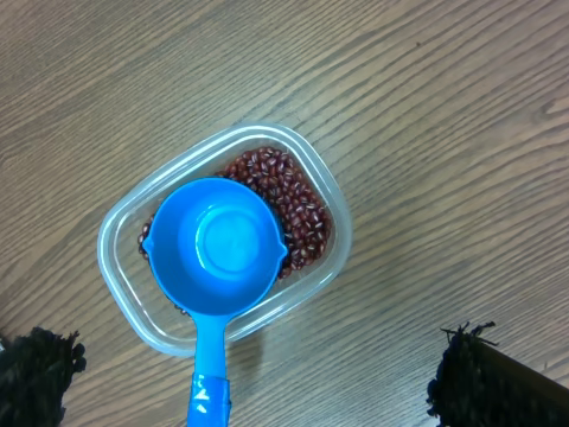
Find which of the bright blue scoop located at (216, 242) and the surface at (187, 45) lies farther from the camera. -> the surface at (187, 45)
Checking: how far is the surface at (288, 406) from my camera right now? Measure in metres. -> ~0.316 metres
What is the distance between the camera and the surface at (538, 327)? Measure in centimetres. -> ~30.2 centimetres
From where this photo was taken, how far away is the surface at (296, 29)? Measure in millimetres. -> ~306 millimetres
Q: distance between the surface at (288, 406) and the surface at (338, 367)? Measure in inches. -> ~2.1 inches
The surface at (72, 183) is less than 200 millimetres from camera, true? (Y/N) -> N
